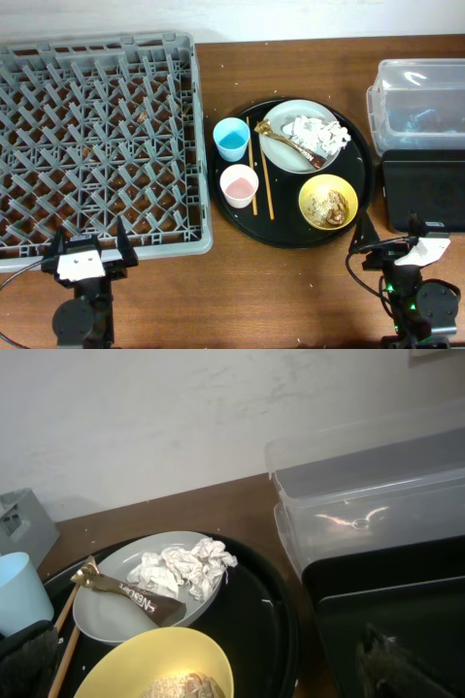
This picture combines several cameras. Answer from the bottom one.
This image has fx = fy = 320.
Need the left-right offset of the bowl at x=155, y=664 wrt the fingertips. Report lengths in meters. left: 0.044
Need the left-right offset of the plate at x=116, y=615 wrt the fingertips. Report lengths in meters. left: 0.104
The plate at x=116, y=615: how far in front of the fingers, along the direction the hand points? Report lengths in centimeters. 21.1
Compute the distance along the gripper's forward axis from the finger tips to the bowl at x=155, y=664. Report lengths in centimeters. 12.3
